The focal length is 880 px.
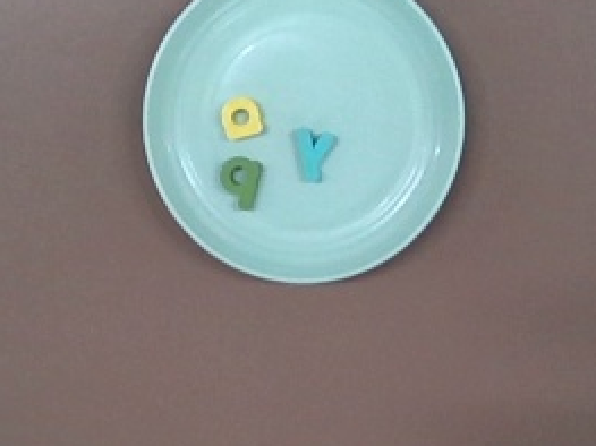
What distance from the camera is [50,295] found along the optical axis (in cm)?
60.0

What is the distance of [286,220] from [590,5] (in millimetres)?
231

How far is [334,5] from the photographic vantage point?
0.55 meters

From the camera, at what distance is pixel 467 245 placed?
0.58 metres

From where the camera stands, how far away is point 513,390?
594 millimetres

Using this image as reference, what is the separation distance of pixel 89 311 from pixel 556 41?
1.158 ft

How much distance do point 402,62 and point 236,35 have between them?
105mm

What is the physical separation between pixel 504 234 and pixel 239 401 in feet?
0.70

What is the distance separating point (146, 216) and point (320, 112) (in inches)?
5.31

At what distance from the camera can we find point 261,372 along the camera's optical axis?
60.1cm

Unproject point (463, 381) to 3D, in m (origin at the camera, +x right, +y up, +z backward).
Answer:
(0.113, -0.109, -0.594)

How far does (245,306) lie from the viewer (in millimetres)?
594

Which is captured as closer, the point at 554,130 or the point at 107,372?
the point at 554,130

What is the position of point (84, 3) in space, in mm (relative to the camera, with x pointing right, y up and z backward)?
(-135, 139, -568)

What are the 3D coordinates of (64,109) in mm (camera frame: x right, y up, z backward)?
(-153, 73, -580)

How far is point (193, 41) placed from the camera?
55.4 centimetres

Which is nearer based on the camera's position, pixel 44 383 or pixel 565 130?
pixel 565 130

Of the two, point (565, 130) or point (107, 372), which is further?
point (107, 372)

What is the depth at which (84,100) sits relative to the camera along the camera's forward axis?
57.8 centimetres

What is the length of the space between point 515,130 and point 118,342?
0.987ft

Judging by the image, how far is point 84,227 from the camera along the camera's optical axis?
59.1 cm
